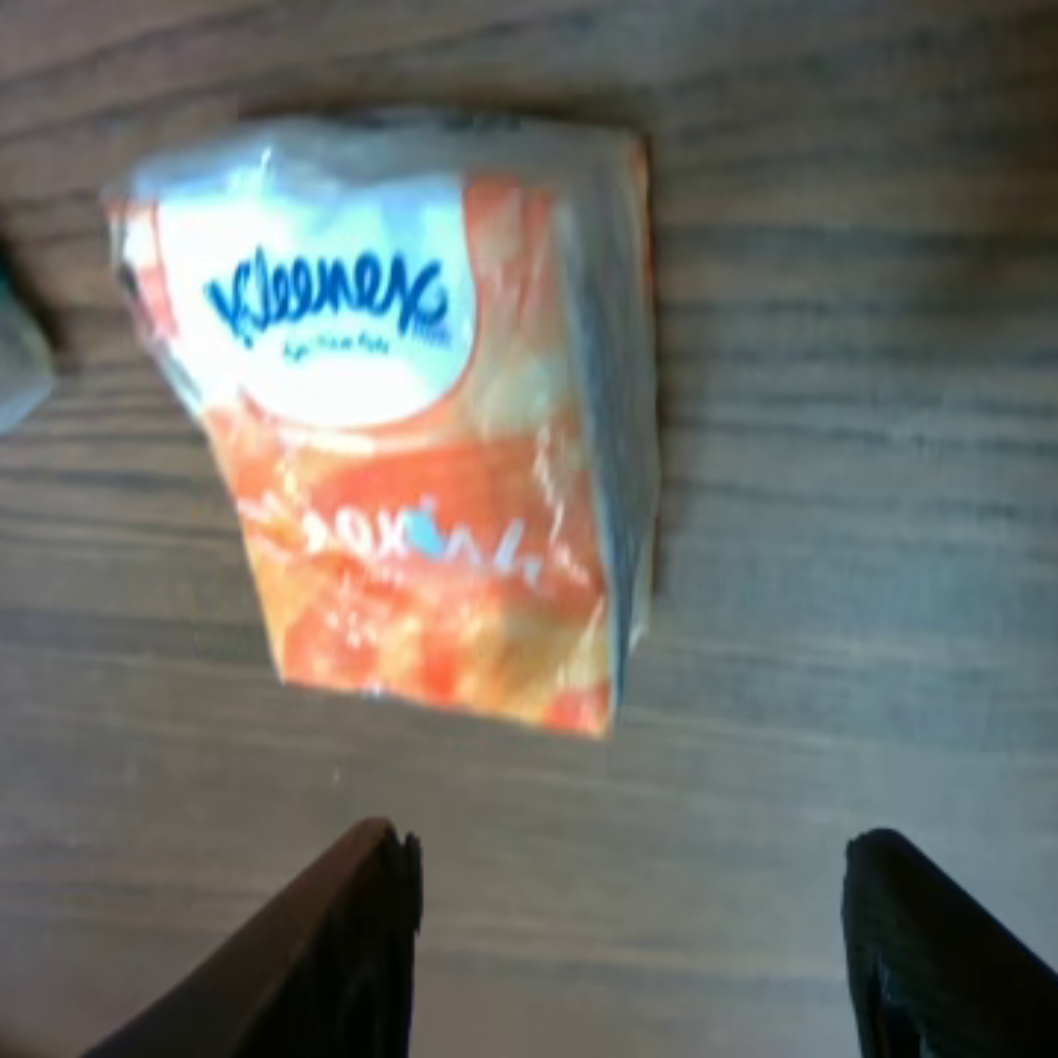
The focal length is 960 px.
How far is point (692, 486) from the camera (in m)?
0.131
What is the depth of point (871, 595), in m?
0.135
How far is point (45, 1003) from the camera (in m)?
0.358
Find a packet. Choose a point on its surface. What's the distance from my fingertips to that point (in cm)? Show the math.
Where the fingertips would meet: pixel (651, 875), depth ≈ 9.5 cm
Packet: pixel (383, 265), depth ≈ 9.0 cm
Ahead = object depth - fingertip depth = 9.0 - 9.5 = -0.5 cm
Right of the fingertips ≈ -2.5 cm
Down from the fingertips ≈ -5.9 cm
Total distance = √(ahead² + right² + down²) = √((-0.5)² + (-2.5)² + (-5.9)²) = 6.4 cm
